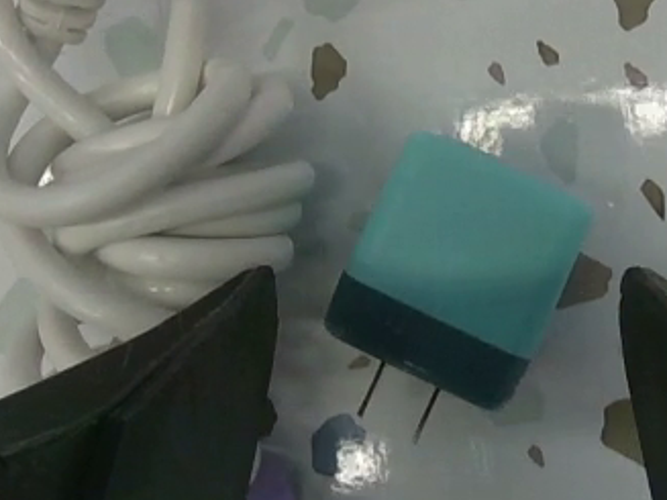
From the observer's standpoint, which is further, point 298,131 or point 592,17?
point 298,131

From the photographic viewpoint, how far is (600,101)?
0.167m

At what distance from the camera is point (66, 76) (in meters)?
0.201

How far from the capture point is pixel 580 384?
17.5 centimetres

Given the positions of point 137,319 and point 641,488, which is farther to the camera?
point 641,488

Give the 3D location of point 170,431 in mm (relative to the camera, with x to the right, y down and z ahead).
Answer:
(-19, 22, 103)

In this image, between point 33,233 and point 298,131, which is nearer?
point 33,233

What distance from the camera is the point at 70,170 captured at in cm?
15.0

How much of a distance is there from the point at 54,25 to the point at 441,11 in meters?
0.079

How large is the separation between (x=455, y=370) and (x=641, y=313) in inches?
1.64

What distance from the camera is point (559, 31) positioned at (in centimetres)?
16.8

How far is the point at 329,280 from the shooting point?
18.8 centimetres

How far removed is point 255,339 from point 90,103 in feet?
0.183

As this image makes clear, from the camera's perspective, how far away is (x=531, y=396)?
0.178 meters

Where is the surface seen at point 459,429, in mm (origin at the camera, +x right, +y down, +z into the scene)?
(29, 41, 184)

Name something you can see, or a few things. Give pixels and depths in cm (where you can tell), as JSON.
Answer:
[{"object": "plug", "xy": [457, 262], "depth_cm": 15.2}, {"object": "coiled white cord", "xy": [121, 170]}]

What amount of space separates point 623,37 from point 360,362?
0.308 ft

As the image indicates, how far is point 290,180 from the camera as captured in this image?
157mm
